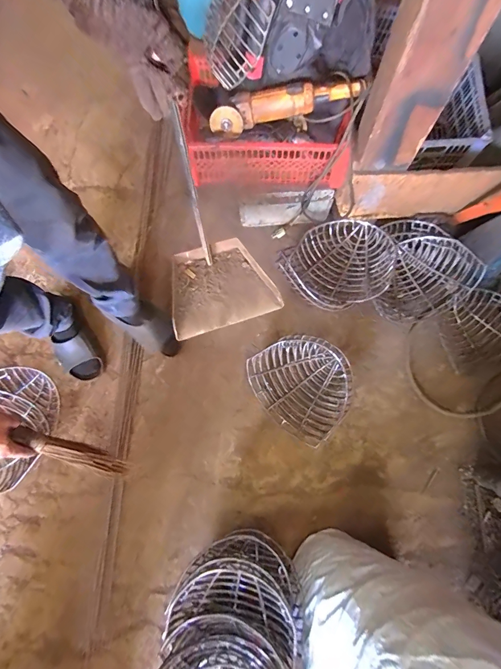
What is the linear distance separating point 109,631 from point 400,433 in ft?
2.84

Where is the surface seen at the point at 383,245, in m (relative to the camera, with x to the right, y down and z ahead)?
(0.387, -0.258, 0.963)

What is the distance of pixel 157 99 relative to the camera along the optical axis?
446 mm

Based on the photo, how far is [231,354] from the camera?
3.158 ft

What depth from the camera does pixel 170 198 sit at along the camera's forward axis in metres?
1.10

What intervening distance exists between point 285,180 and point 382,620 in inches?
38.22

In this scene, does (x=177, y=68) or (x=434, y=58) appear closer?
(x=177, y=68)

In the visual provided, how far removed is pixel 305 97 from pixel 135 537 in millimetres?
1165

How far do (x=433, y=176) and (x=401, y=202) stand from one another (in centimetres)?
10.8

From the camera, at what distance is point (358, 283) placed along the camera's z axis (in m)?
0.96

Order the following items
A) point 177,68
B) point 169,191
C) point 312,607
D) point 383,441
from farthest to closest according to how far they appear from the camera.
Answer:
point 169,191 > point 383,441 > point 312,607 > point 177,68

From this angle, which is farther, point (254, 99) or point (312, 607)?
point (254, 99)

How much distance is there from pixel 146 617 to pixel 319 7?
4.574 feet

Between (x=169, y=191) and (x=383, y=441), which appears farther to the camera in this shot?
(x=169, y=191)

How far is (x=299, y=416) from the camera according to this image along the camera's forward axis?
2.980ft

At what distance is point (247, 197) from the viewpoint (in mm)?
960

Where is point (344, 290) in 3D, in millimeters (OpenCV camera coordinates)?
(273, -128, 960)

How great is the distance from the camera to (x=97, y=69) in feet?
3.64

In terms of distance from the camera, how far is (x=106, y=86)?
112.8 cm

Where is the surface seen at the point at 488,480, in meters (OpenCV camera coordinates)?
(0.599, 0.366, 0.833)

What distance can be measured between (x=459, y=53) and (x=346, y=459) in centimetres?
88.2

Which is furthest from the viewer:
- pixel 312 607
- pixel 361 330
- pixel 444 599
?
pixel 361 330

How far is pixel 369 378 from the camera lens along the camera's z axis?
37.84 inches
